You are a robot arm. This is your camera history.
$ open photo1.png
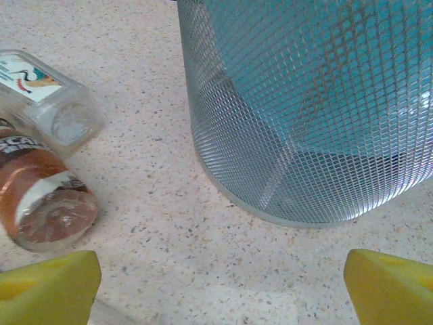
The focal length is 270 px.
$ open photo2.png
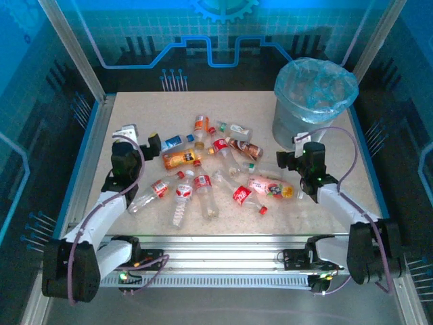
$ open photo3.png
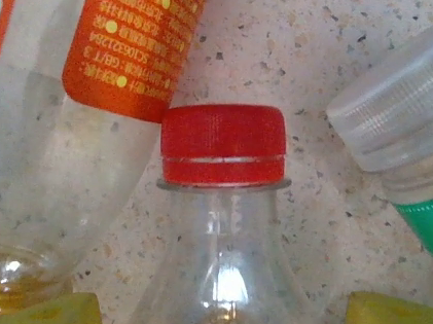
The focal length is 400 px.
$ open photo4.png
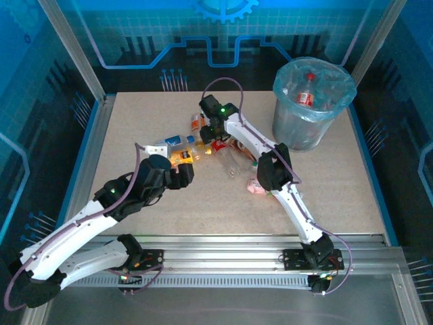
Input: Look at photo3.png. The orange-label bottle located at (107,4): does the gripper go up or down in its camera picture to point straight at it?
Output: Up.
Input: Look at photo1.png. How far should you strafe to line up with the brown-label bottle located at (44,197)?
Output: Left 11.1 cm.
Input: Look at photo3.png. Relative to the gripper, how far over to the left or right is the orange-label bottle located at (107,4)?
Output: Left 2.2 cm.
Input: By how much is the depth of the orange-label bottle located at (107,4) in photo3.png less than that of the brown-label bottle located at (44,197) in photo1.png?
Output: 9.1 cm.
